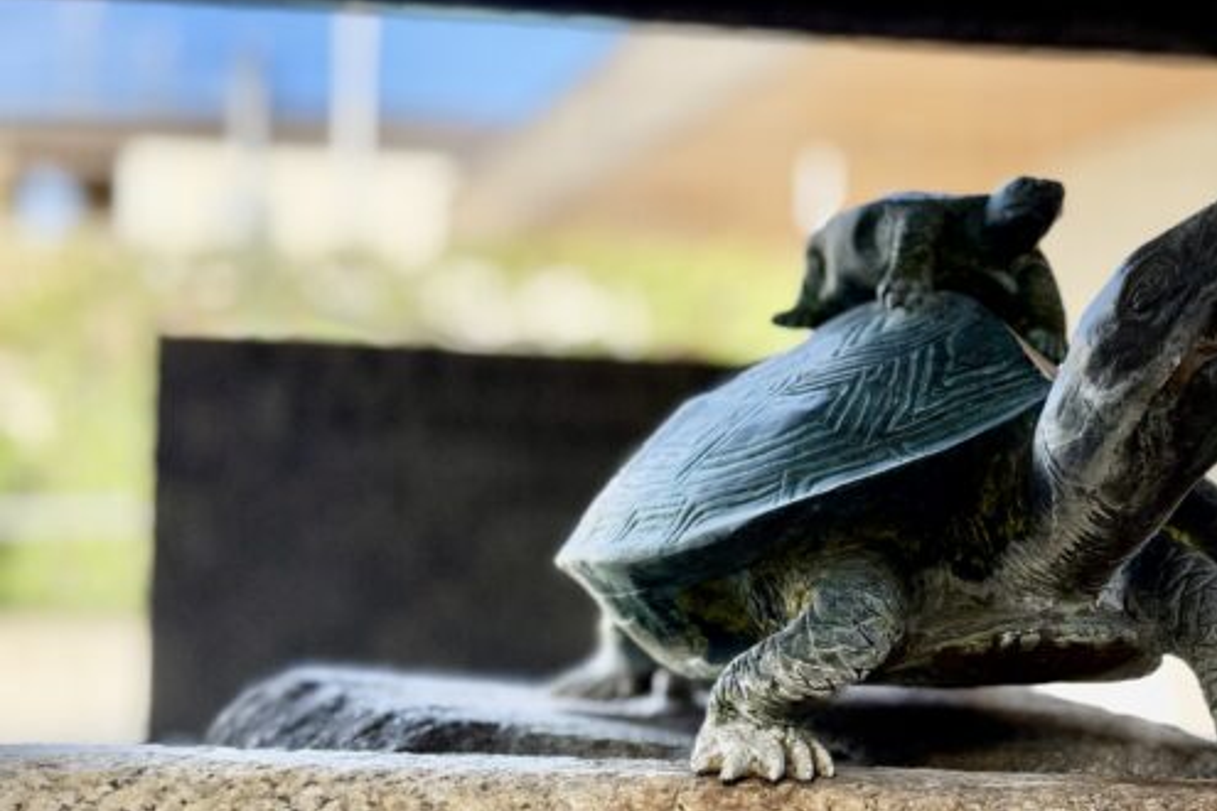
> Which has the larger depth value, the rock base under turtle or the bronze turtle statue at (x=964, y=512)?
rock base under turtle
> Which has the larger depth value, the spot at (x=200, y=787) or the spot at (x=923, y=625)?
spot at (x=923, y=625)
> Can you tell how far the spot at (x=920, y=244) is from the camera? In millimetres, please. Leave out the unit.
995
